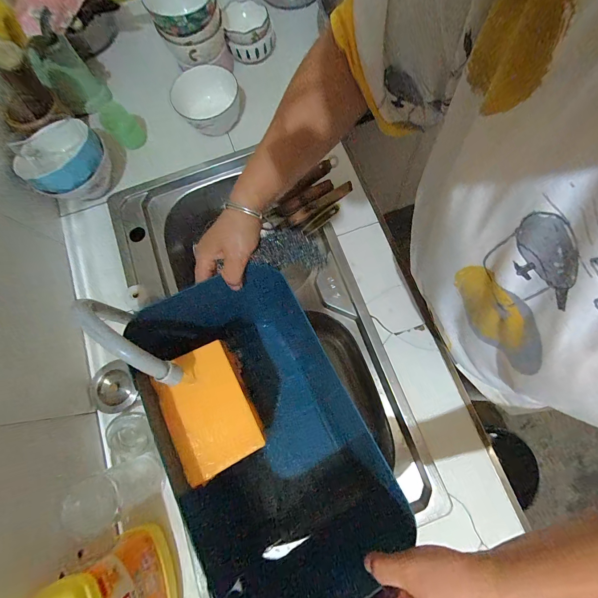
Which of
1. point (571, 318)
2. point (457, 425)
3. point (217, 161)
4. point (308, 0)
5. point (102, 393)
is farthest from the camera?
point (308, 0)

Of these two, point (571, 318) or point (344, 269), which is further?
point (344, 269)

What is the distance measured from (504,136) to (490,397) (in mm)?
415

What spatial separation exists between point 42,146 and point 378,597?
0.85 m

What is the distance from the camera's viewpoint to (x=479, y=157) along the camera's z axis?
8.77 inches

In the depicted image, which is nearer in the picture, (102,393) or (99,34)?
(102,393)

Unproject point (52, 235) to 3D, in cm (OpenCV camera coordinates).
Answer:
(-45.6, -11.7, 61.8)

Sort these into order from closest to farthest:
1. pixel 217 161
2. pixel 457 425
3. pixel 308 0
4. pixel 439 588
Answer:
1. pixel 439 588
2. pixel 457 425
3. pixel 217 161
4. pixel 308 0

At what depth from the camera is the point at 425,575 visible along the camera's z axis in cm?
24.9

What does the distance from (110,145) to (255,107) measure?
359 millimetres

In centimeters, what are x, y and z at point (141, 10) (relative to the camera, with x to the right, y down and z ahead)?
(-35.8, -66.4, 75.9)

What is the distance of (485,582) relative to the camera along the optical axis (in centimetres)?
24.0

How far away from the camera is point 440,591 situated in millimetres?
241

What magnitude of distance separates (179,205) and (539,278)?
640 mm

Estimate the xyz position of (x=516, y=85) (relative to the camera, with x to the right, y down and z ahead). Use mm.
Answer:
(138, -134, 186)

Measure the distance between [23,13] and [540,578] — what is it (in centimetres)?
134.8

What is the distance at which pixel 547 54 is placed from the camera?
0.17m

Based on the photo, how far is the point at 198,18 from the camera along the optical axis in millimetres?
562

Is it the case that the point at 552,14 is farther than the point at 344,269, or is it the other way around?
the point at 344,269

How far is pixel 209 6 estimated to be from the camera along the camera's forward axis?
0.55 metres

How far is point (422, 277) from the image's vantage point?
14.60 inches

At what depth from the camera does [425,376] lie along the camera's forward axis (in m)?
0.51

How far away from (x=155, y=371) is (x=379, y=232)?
43.9 centimetres
